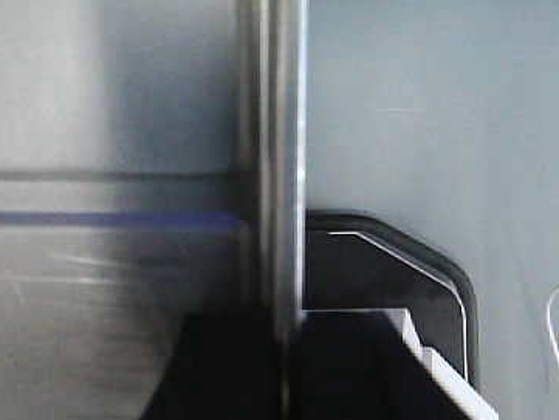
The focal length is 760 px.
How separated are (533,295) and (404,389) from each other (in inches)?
34.51

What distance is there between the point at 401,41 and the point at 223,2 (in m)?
0.855

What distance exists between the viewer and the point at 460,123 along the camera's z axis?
902mm

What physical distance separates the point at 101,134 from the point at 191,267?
26 millimetres

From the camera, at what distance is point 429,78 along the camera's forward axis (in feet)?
2.989

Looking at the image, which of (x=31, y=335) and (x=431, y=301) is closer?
(x=31, y=335)

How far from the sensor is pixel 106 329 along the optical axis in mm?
126

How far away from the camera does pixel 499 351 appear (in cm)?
103.3

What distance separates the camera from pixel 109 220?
11.9 cm

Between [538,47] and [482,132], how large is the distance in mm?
118

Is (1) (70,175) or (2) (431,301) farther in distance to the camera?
(2) (431,301)

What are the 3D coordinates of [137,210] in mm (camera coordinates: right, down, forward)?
(-22, 0, 119)

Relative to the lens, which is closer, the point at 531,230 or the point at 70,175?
the point at 70,175

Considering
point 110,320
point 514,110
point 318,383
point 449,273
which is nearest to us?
point 318,383

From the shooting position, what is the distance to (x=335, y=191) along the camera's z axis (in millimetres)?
1301

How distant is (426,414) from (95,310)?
5.8cm

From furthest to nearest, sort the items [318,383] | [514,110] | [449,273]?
[449,273] > [514,110] > [318,383]

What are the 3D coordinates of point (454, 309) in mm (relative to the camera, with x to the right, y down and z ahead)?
(268, 151, 1190)

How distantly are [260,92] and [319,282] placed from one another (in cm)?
116.1

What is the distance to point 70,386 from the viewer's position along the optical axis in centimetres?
13.0

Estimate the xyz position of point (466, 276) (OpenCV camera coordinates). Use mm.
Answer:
(255, 90, 1055)

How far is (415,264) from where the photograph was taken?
116.0cm

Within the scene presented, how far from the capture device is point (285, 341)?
113 millimetres
